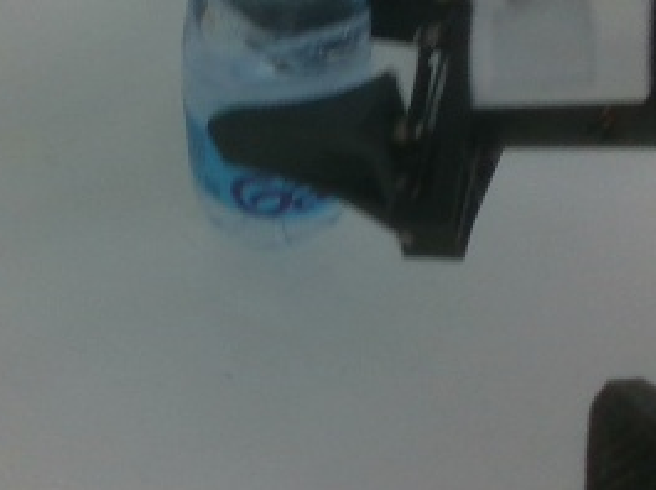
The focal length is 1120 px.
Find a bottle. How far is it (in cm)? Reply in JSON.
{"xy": [278, 6], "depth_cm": 34.5}
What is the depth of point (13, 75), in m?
0.547
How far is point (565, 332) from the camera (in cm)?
44.1
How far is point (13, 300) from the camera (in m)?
0.456
